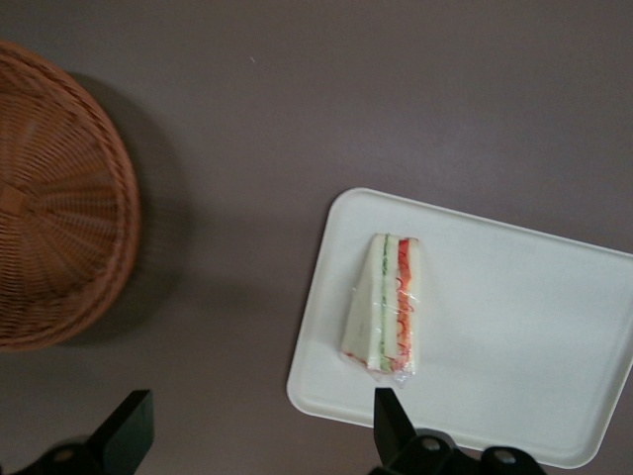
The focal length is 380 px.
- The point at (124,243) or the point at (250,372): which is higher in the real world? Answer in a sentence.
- It's the point at (124,243).
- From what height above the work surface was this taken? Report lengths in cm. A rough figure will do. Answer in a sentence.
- It's 41 cm up.
